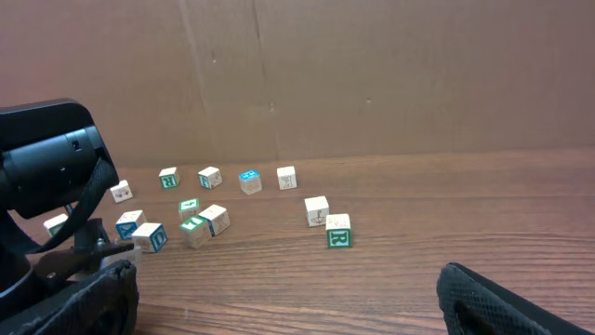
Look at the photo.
Q1. To grab the blue-marked cube at 133,219, should the gripper head left or right in the camera's view?
A1. left

Q2. Seen from the wrist camera, if the gripper carried a box over to the teal-lettered cube at 337,220, which way would the gripper move, left or right?
A2. right

Q3. From the camera's angle, does the teal-lettered cube at 337,220 head right if it's pushed at the blue-marked cube at 133,219?
A3. no

